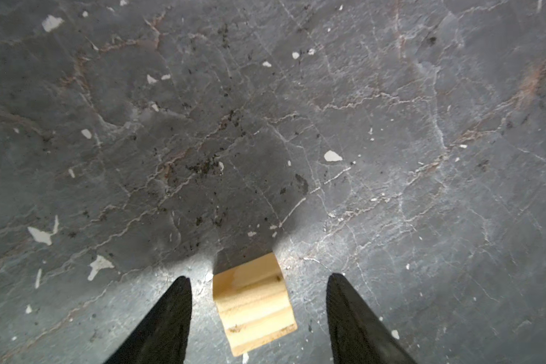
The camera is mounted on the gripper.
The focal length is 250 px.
1. What translation, sideways and vertical only, points the jaws at the plain tan wooden block at pixel (x=251, y=299) (inches)? Positive means right and up.
[-0.1, -0.4]
2. how far away is the plain tan wooden block at pixel (x=251, y=299) from the camera in this shot
(in inches)
4.1
